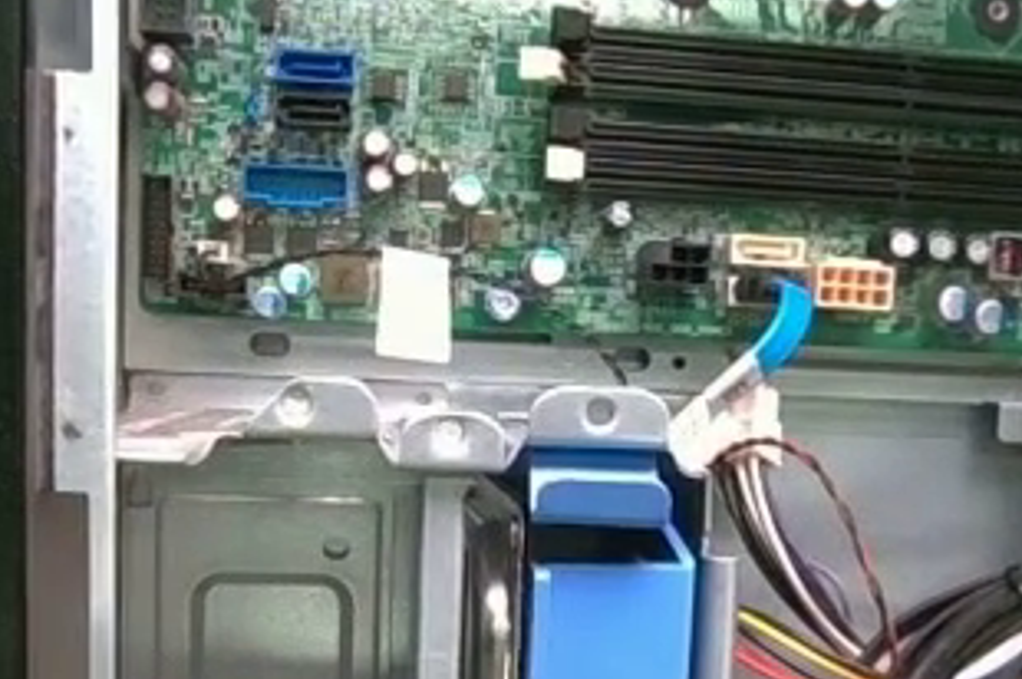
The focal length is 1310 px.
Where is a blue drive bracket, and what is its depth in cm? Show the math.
Location: (608, 565)
Endpoints: (528, 609), (693, 613)
Span in pixels = √((693 - 528)² + (613 - 609)²) = 165 px
True span ≈ 2.1 cm
Depth = focal length × true span / span in pixels = 1310 × 2.1 / 165 = 16.7 cm
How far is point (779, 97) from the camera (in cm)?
29.6
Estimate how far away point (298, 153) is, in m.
0.287
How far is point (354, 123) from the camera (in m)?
0.288
